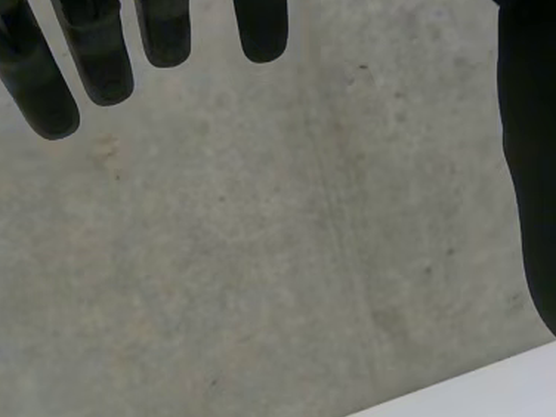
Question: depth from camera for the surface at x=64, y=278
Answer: about 67.2 cm

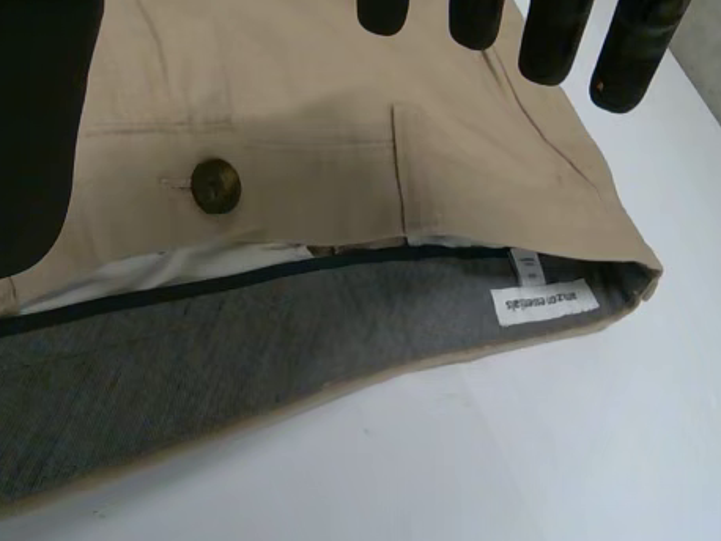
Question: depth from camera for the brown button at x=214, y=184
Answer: about 21.6 cm

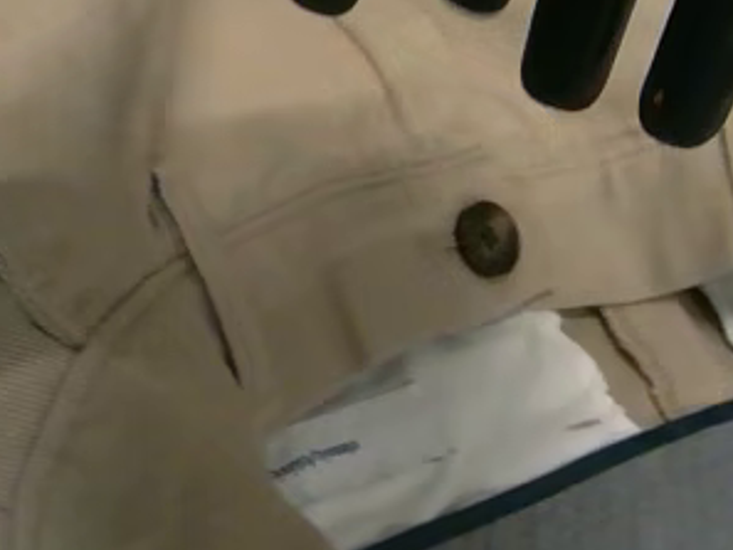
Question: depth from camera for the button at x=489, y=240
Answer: about 24.1 cm

